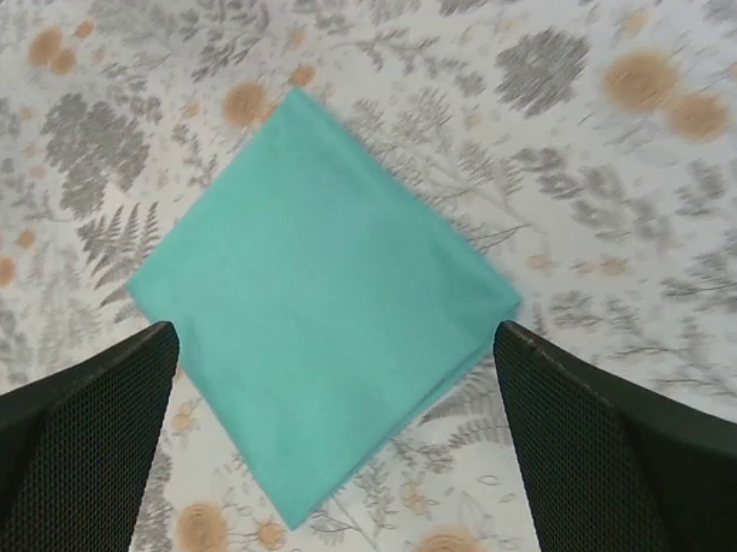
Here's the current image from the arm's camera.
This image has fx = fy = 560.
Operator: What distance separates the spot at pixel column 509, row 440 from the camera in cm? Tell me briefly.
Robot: Somewhere near 32.8 cm.
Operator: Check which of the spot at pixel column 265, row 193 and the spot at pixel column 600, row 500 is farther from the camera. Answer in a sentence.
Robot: The farther one is the spot at pixel column 265, row 193.
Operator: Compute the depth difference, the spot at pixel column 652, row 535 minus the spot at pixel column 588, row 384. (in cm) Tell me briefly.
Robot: Approximately -2.4 cm.
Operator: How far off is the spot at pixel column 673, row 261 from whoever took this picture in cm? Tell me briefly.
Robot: Close to 31.9 cm.
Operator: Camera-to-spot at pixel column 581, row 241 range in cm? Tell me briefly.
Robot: About 33.8 cm.
